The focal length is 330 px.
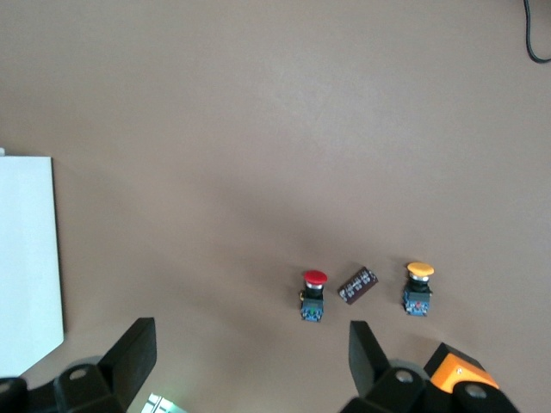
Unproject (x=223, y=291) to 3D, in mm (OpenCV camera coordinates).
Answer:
(-95, 147, 585)

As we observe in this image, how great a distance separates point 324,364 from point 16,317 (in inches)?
20.06

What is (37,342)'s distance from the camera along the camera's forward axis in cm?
56.6

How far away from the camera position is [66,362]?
647mm

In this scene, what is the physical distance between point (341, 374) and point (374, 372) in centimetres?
53.6

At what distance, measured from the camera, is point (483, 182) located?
507 millimetres

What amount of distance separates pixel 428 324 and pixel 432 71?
40.3cm

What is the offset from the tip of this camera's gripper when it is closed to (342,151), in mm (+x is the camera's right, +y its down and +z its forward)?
(112, -148, 359)

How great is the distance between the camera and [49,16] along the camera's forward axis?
54.0 centimetres

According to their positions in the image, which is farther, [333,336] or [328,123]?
[333,336]

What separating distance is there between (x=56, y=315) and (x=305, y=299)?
0.460 meters

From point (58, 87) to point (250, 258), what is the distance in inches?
17.14

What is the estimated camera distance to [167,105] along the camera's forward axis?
0.542 metres

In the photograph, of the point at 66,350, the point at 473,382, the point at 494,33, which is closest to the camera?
the point at 473,382

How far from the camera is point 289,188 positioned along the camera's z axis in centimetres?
54.2

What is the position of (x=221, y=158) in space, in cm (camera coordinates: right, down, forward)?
(-9.1, -8.0, 54.6)

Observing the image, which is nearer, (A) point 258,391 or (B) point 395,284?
(B) point 395,284

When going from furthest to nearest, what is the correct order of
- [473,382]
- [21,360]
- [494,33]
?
[21,360]
[494,33]
[473,382]

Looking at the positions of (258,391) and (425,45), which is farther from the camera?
(258,391)

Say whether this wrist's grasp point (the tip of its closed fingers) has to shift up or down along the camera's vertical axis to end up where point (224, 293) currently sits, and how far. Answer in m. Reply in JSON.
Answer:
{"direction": "down", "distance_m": 0.092}

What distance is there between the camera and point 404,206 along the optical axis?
52.6 cm

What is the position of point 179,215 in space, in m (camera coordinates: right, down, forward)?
(-0.168, 0.013, 0.571)

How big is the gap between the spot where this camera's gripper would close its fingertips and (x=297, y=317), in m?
0.437

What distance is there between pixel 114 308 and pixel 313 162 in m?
0.453

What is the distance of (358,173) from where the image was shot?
1.724ft

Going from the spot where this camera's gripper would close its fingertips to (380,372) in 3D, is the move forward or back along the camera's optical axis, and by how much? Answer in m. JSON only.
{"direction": "back", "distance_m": 0.050}

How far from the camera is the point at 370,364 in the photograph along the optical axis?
0.115 m
